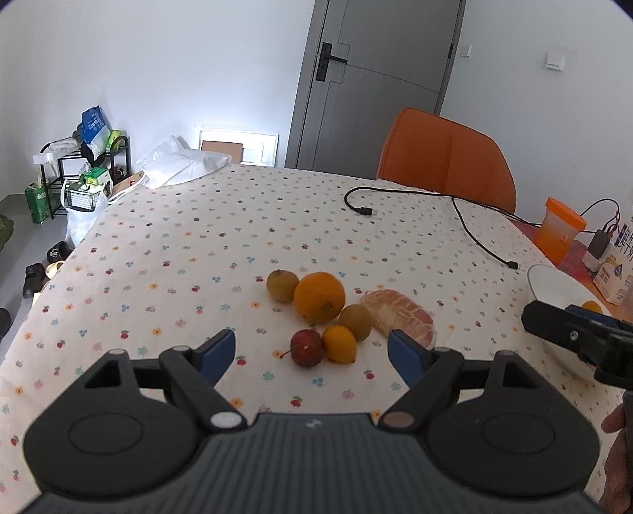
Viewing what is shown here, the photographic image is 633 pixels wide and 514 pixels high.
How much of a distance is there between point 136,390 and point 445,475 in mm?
76

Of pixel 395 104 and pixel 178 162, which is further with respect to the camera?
pixel 395 104

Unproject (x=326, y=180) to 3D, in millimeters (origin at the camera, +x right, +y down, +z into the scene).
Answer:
(22, -146, 499)

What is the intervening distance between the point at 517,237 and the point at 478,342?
0.384 meters

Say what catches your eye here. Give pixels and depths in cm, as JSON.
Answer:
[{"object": "counter", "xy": [158, 244], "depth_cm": 27.1}]

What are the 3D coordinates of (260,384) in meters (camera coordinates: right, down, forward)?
(-0.035, 0.077, 0.177)

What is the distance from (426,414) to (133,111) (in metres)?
1.949

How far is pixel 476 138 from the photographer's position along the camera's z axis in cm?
75.1

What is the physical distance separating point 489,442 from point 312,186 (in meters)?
0.451

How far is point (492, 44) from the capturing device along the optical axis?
99.4 centimetres

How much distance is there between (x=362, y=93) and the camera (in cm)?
147.9

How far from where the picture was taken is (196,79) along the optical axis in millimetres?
1326

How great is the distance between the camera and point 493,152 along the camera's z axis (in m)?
0.743

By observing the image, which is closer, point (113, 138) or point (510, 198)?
point (510, 198)

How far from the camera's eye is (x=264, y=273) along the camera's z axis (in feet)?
0.878

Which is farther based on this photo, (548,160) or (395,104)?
(395,104)

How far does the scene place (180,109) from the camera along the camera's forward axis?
1412mm

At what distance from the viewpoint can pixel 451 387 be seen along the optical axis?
0.076m
